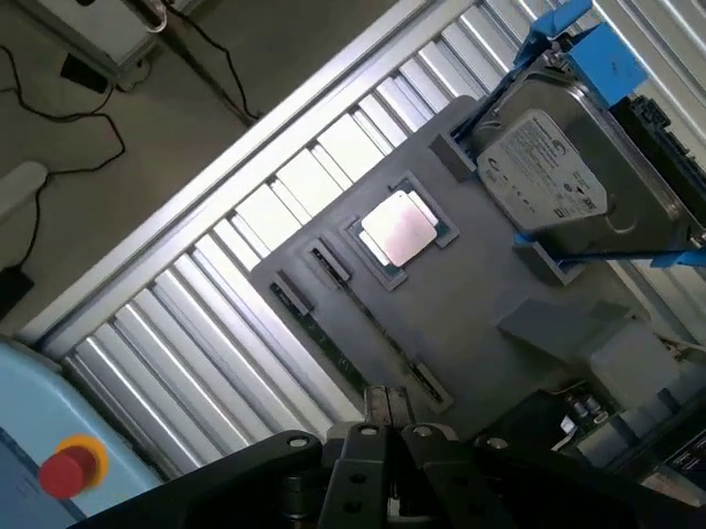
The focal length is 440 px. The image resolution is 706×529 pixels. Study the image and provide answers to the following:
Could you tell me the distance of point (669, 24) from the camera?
1.035 feet

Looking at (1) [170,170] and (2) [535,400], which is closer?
(2) [535,400]

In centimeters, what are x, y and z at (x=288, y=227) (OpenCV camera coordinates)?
(-4.7, -3.1, 32.2)

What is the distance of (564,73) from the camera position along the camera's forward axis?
6.53 inches

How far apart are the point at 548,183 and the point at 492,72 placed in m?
0.134

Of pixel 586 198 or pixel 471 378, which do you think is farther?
pixel 471 378

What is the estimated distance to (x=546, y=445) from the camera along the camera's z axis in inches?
9.43

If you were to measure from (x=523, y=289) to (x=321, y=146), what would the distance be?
0.591ft

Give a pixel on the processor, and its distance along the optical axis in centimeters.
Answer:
[399,228], 29.8 centimeters

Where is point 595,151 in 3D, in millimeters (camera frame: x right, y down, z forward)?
(100, -49, 178)

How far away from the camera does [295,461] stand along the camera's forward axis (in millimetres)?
97

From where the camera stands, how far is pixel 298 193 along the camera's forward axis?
1.052 ft

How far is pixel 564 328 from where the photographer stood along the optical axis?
0.226m

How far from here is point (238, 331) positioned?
32.6cm

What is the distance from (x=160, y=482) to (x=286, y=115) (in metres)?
0.274

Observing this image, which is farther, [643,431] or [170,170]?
[170,170]

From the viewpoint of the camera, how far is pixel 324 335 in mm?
307

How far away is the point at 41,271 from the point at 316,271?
46.83 inches
